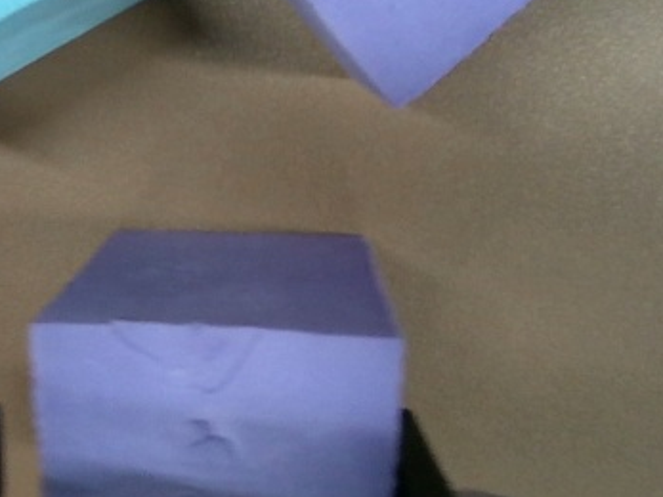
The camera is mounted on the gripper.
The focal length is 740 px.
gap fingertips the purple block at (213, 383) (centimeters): 5
